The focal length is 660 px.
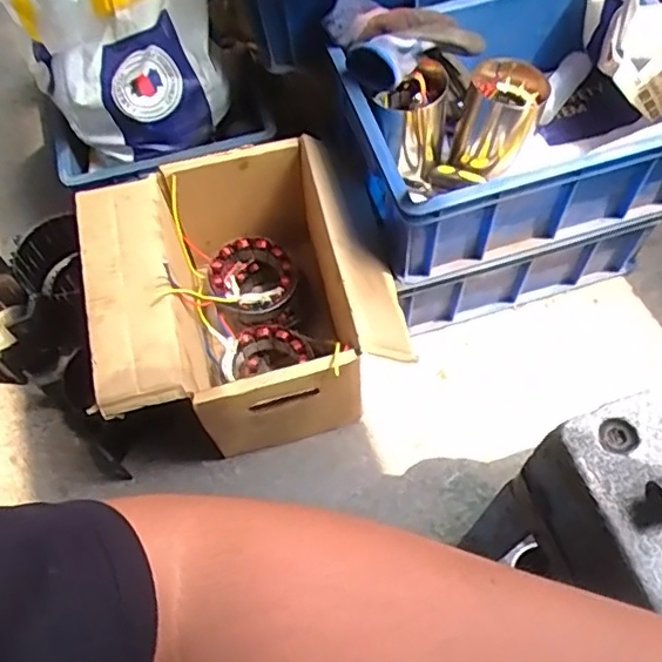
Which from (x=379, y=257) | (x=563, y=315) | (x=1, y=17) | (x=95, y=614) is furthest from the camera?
(x=1, y=17)

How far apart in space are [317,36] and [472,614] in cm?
75.6

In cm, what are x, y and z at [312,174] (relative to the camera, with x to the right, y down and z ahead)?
(-2.2, -18.8, 79.5)

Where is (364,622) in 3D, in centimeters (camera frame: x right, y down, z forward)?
(1.2, 10.2, 23.2)

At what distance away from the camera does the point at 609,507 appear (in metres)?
0.366

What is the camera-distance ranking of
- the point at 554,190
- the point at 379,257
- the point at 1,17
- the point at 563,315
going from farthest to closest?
the point at 1,17 > the point at 563,315 > the point at 379,257 > the point at 554,190

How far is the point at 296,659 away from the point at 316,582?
0.99 inches

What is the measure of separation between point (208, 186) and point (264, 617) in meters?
0.675

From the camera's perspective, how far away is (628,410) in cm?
39.4

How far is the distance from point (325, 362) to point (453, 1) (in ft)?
1.604

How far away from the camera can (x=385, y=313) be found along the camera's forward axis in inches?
28.39

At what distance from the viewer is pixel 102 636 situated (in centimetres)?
21.7

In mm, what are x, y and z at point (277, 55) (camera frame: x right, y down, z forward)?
(-67, -343, 828)

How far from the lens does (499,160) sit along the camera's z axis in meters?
0.797

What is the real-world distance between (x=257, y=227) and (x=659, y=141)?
1.723 feet

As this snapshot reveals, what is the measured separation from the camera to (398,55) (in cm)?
73.1

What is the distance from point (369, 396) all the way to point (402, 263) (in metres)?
0.197

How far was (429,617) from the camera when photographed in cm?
23.8

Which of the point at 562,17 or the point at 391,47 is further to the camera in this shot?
the point at 562,17

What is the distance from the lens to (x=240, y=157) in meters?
0.807

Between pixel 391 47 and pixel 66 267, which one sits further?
pixel 66 267

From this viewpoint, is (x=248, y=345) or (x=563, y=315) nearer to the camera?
(x=248, y=345)

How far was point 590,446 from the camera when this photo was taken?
384 mm
